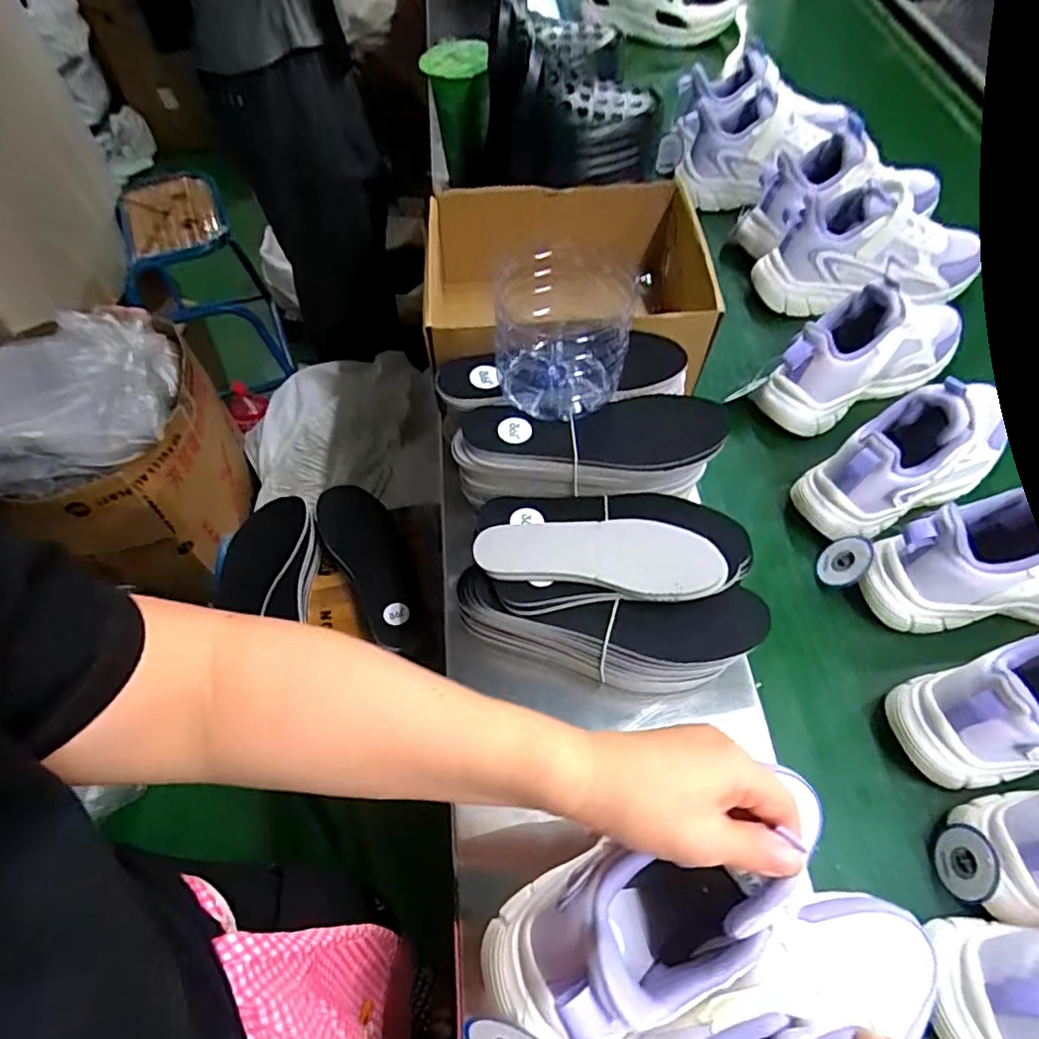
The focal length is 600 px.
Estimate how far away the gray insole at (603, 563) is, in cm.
45.1
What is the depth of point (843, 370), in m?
0.541
